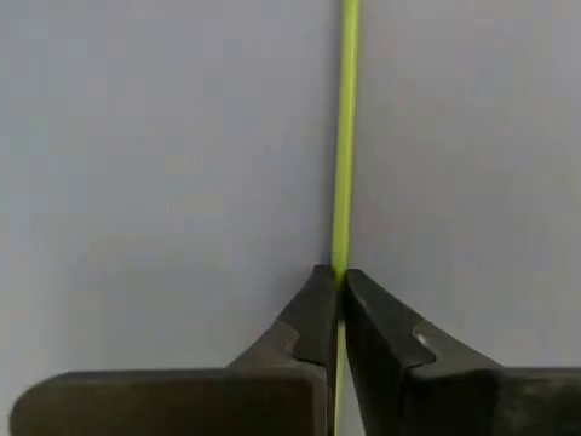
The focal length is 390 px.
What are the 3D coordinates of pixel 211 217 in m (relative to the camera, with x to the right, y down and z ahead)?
(-0.021, 0.000, 0.107)

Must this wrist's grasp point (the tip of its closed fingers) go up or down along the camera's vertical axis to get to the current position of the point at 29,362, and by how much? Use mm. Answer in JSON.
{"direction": "down", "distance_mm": 20}

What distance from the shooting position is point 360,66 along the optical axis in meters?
0.10

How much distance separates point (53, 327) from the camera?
4.31 inches

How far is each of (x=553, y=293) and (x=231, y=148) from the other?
103mm

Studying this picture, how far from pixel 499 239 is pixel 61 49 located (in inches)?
5.04

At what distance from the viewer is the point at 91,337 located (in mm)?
110

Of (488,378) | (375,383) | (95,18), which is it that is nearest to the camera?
(488,378)

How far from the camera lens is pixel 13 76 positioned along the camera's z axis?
101 millimetres

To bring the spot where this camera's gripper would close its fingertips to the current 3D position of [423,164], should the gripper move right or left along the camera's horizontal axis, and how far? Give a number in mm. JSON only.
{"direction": "right", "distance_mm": 23}

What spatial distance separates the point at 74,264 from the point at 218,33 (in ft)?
0.24

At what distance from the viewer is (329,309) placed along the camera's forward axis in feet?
0.26

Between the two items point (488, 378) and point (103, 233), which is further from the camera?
point (103, 233)

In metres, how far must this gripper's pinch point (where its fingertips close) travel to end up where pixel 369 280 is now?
0.01

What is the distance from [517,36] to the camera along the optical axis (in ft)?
0.34

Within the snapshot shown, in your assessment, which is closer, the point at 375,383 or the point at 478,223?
the point at 375,383

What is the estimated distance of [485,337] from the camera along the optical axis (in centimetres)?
11.4

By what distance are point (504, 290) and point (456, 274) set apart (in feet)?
0.05

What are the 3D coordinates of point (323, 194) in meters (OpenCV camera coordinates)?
(0.009, -0.006, 0.107)

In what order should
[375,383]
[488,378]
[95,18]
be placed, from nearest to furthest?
[488,378] → [375,383] → [95,18]

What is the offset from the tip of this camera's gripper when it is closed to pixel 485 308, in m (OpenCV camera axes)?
(0.043, 0.006, 0.003)

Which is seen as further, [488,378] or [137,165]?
[137,165]

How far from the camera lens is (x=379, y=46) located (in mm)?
103

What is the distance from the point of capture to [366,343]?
7.7 centimetres

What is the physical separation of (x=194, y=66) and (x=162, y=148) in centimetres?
2.3

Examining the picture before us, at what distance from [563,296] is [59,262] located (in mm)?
144

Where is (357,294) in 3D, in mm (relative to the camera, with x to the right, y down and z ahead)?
(15, 17, 87)
